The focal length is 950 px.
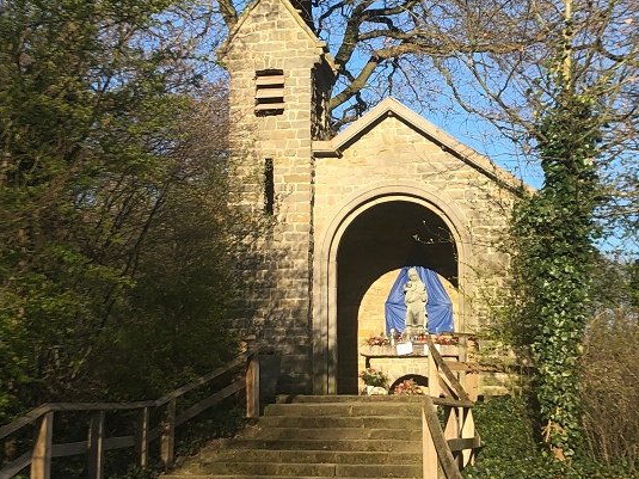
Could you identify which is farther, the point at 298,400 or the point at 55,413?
the point at 298,400

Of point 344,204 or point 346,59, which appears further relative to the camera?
point 346,59

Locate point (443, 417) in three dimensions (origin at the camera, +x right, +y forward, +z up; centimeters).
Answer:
(164, 1243, -234)

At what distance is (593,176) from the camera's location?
1155 cm

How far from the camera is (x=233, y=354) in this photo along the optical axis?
14.0 meters

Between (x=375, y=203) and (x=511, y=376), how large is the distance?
383 centimetres

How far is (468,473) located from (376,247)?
33.5ft

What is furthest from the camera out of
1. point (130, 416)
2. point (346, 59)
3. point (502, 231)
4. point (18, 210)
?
point (346, 59)

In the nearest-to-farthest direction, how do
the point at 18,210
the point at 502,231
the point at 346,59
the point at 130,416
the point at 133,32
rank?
the point at 18,210, the point at 133,32, the point at 130,416, the point at 502,231, the point at 346,59

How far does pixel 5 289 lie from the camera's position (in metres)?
7.59

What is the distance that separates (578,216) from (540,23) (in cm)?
257

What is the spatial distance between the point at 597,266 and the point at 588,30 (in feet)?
9.93

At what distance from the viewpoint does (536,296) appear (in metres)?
11.5

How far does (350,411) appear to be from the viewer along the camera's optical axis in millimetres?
12156

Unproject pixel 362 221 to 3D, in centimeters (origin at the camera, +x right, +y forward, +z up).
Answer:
(79, 1737, 32)

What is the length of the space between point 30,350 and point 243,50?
8653 millimetres

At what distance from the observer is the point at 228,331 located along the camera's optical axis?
14.4m

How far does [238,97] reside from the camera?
15.9 meters

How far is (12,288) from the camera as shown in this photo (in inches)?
311

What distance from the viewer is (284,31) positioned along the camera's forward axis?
52.4 ft

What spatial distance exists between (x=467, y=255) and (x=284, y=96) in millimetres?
3998

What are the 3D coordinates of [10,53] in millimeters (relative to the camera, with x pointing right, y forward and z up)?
(-2836, 8945, 1709)

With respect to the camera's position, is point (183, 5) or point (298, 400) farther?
point (298, 400)
